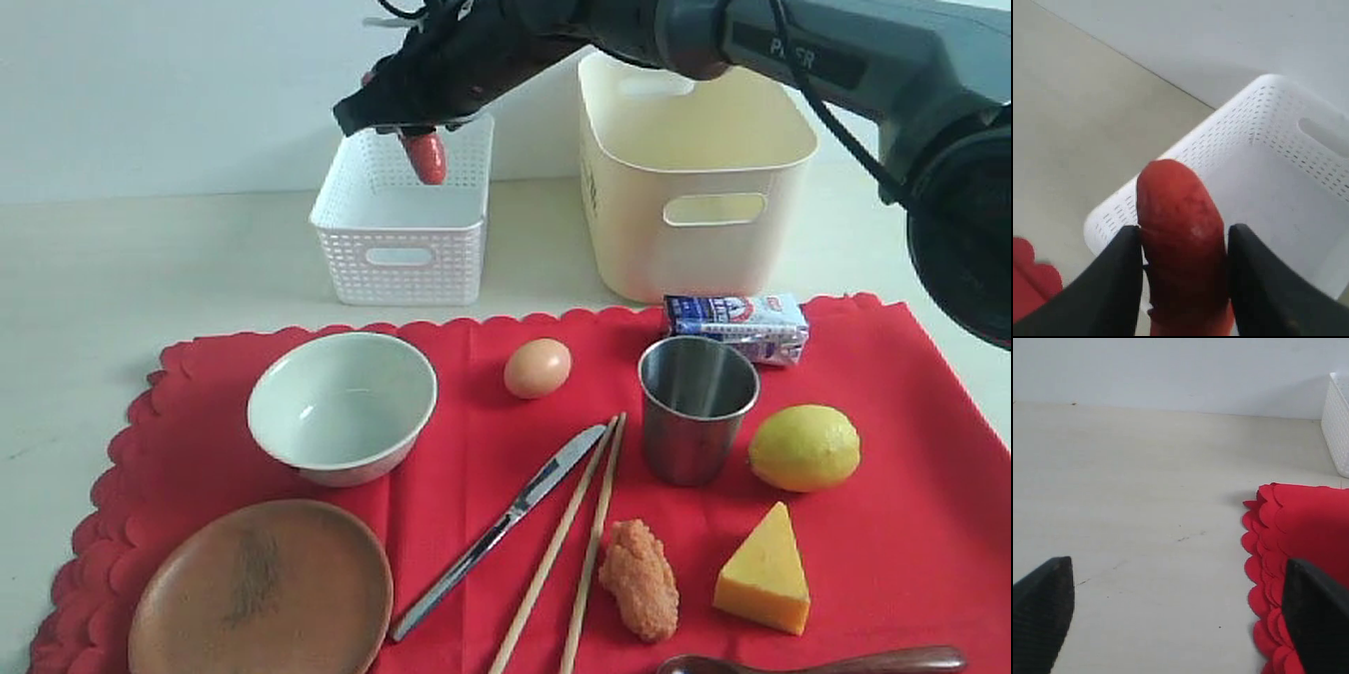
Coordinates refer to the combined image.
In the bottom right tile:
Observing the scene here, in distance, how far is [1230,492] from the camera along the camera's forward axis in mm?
419

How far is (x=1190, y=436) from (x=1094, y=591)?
0.314m

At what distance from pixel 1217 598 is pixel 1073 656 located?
0.391ft

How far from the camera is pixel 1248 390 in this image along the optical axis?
1.904 feet

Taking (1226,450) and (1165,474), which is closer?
(1165,474)

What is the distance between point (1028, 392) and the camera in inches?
24.08

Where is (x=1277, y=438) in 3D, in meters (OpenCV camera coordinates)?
(0.152, -0.107, 0.543)

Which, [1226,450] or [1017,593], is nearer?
[1017,593]

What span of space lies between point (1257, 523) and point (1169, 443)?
0.688 feet

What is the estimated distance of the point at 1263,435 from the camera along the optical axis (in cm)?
55.0

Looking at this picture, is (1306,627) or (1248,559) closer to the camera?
(1306,627)

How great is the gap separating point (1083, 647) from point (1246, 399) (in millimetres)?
476

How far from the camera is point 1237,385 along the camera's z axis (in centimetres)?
57.6

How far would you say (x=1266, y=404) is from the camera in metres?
0.593

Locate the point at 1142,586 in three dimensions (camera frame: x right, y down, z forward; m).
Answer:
(-0.034, 0.069, 0.301)

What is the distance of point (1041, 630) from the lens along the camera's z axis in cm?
9.7

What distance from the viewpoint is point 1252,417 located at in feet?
1.978
